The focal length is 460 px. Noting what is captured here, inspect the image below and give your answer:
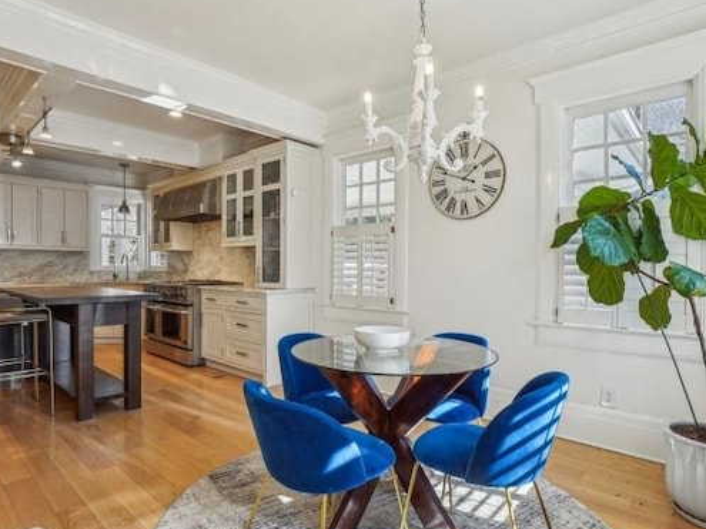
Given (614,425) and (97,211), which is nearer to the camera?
(614,425)

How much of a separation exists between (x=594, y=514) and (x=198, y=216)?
5.27 metres

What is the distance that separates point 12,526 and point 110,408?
1774 millimetres

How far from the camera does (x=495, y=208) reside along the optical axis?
11.4ft

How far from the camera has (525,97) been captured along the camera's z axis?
3.38 meters

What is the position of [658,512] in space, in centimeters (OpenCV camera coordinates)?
(147, 120, 226)

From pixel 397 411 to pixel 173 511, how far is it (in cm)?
118

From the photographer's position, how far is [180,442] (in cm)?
298

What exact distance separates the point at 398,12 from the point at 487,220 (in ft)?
5.16

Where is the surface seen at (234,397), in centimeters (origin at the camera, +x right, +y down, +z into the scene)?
(-108, 121, 408)

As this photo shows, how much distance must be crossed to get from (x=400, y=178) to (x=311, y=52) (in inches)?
50.5

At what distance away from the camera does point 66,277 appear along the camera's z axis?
666 centimetres

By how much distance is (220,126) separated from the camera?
5162mm

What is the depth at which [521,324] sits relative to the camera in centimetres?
337

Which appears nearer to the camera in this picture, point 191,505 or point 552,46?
point 191,505

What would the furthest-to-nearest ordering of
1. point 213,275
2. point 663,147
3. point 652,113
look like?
point 213,275 → point 652,113 → point 663,147

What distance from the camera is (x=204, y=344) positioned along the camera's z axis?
524 centimetres

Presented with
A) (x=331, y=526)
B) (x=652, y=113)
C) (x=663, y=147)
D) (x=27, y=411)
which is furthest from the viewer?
(x=27, y=411)

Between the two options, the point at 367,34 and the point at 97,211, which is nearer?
the point at 367,34

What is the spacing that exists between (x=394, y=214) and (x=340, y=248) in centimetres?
71

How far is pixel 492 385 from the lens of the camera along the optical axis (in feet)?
11.6

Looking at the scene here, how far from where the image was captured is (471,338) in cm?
282

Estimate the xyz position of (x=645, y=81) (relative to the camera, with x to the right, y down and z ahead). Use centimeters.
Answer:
(178, -111, 290)
